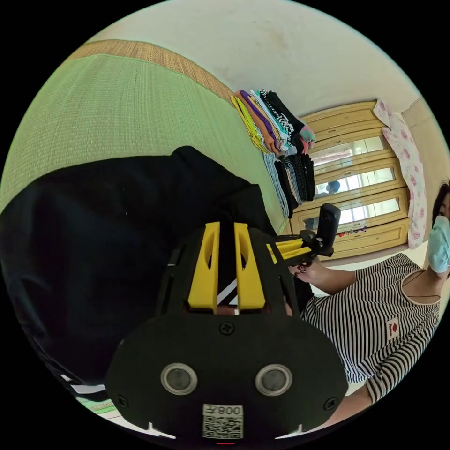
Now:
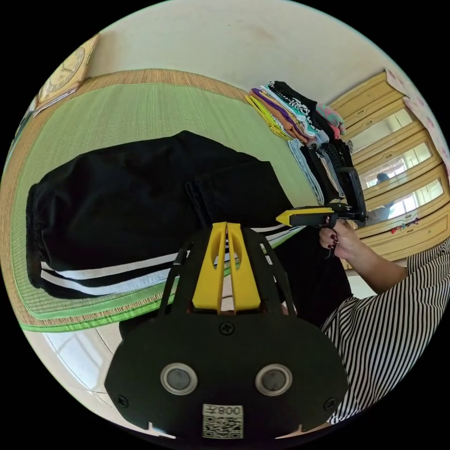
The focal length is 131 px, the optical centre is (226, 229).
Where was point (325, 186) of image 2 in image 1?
[290, 201]
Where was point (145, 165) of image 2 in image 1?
[153, 204]
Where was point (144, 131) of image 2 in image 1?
[134, 136]
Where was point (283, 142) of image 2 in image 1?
[260, 154]
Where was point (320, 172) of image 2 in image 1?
[288, 187]
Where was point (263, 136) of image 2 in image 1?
[247, 149]
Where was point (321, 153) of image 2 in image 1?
[287, 165]
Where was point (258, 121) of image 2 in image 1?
[243, 130]
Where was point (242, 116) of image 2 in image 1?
[230, 124]
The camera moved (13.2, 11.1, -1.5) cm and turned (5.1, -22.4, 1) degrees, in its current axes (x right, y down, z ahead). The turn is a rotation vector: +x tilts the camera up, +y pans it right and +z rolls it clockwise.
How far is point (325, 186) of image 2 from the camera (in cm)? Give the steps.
In image 1: (290, 201)
Lens distortion: too large to triangulate
Depth by eye ≈ 59.8 cm
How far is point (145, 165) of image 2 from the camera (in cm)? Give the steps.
In image 1: (153, 204)
Lens distortion: too large to triangulate
Depth by eye ≈ 21.9 cm
